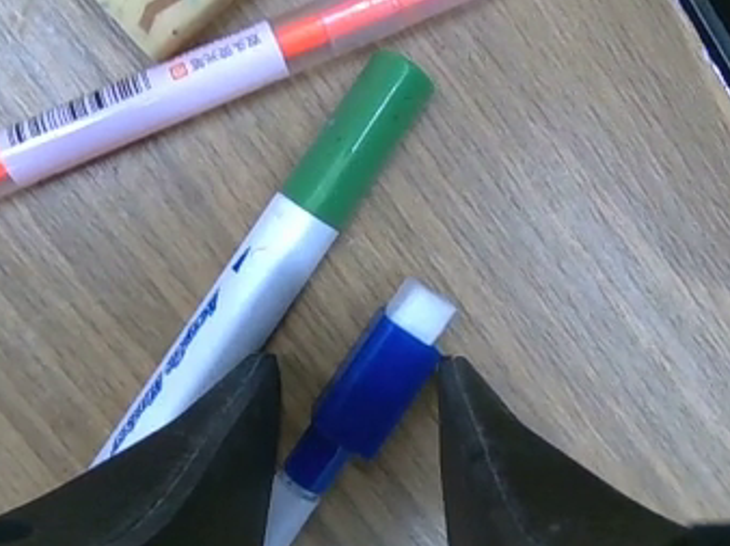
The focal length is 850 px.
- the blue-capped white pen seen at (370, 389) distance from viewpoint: 14.6 cm
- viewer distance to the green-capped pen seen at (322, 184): 14.2 cm
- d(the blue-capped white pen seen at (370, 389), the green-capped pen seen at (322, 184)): 3.6 cm
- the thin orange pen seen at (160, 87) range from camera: 13.8 cm
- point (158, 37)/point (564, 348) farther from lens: point (564, 348)
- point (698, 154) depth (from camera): 15.6 cm
